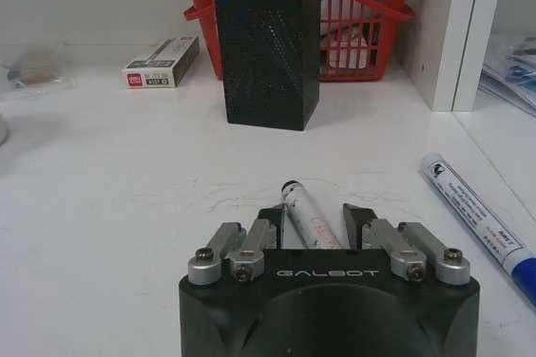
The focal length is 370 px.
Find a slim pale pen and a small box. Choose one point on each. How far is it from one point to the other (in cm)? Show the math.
Slim pale pen: pixel (303, 213), depth ~ 21.5 cm
Small box: pixel (160, 61), depth ~ 43.0 cm
Gap across the image ~ 20.8 cm
Depth gap = 43.0 - 21.5 = 21.5 cm
Straight-line distance = sqrt(gap across the image**2 + depth gap**2) = sqrt(20.8**2 + 21.5**2) = 29.9 cm
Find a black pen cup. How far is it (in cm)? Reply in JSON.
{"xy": [268, 59], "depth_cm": 29.5}
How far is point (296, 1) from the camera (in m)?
0.271
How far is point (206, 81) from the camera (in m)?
0.434
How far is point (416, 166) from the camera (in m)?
0.276
